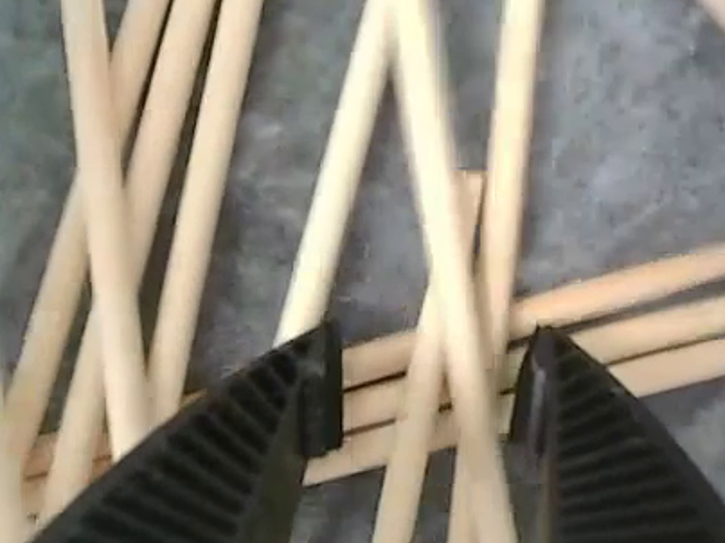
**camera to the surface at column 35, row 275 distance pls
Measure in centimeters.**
The camera is 13.2 cm from the surface at column 35, row 275.

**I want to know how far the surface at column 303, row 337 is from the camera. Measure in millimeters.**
Its depth is about 124 mm.

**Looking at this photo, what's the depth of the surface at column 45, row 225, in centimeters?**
Depth: 13.2 cm.

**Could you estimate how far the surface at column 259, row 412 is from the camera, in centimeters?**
The camera is 11.0 cm from the surface at column 259, row 412.

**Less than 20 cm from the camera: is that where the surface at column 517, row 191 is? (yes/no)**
Yes.

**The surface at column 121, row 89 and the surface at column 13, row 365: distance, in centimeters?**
Around 4.7 cm.

